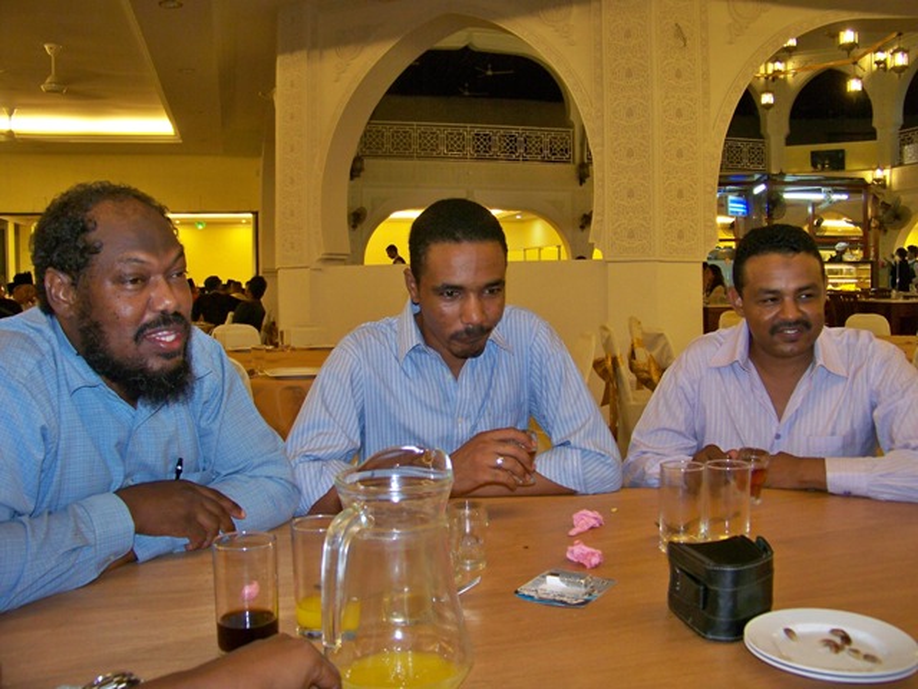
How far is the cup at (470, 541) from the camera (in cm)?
114.8
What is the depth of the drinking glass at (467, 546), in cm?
114.8
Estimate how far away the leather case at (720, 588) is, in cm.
95.3
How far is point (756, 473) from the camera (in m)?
1.452
